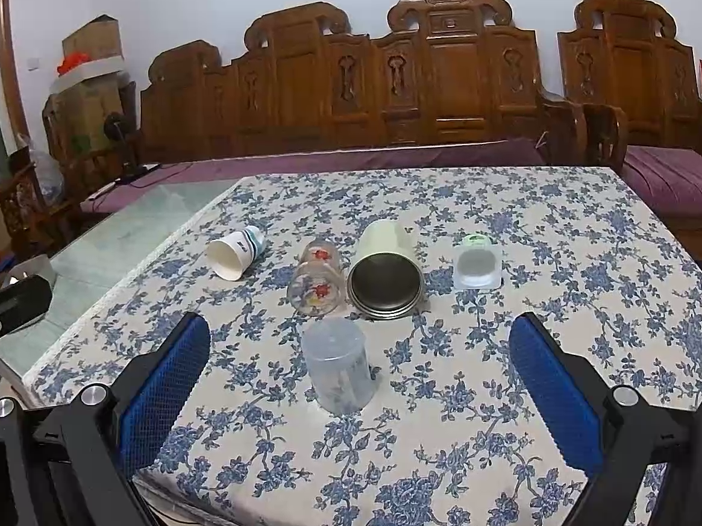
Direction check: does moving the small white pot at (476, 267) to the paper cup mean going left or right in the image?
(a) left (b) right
a
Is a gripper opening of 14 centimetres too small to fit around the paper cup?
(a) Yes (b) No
b
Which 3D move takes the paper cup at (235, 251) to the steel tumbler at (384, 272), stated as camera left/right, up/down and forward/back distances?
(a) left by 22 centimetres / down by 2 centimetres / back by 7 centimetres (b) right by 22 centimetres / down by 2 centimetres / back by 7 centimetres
b
